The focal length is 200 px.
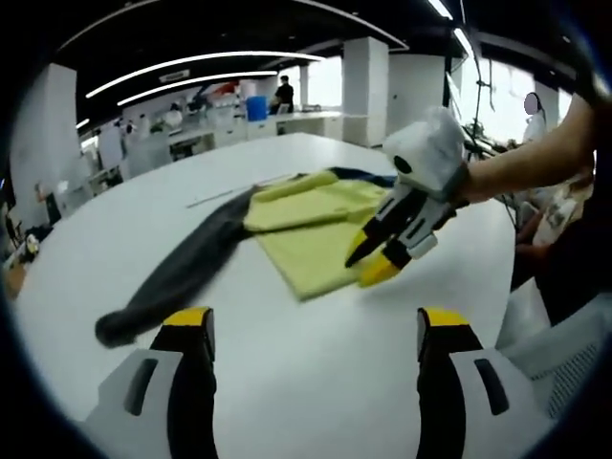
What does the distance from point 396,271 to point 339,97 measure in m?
5.727

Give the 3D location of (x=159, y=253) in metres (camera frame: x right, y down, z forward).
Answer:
(-0.265, 0.050, 0.272)

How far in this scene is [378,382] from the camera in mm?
135

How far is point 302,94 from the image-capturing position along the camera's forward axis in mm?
5482

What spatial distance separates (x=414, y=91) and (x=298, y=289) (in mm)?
5174

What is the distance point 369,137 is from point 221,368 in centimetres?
451.6

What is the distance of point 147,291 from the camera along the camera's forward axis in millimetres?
201

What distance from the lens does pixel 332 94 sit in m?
4.845

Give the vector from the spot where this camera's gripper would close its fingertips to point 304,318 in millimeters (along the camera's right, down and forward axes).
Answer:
(-7, 48, 74)

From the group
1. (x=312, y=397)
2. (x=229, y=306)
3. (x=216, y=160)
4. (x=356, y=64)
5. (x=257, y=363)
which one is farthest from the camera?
(x=356, y=64)

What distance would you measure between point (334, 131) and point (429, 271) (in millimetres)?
3162

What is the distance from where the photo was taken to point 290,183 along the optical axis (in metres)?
0.480

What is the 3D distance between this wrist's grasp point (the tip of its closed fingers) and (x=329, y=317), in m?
0.090

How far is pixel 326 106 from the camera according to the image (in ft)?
16.286

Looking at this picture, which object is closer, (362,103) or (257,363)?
(257,363)

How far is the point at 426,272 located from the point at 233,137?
2.368 m

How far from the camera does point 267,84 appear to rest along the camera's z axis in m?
5.322

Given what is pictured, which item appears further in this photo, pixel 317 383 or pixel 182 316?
pixel 317 383

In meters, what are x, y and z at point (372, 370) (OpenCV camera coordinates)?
(0.054, 0.134, 0.146)

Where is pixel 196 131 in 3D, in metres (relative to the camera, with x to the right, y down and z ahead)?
(-1.477, -1.174, 2.052)

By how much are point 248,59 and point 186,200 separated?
262.88 inches

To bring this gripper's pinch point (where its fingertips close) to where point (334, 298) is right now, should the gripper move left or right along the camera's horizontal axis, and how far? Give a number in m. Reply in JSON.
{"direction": "right", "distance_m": 0.026}

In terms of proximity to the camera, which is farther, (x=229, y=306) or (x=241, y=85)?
(x=241, y=85)

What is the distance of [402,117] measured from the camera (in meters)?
4.125

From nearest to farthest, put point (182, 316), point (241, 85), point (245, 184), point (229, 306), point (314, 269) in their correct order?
point (182, 316) → point (229, 306) → point (314, 269) → point (245, 184) → point (241, 85)

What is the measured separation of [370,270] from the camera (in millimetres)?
210

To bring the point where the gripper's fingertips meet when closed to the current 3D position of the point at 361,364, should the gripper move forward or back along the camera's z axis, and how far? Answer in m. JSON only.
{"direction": "forward", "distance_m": 0.028}
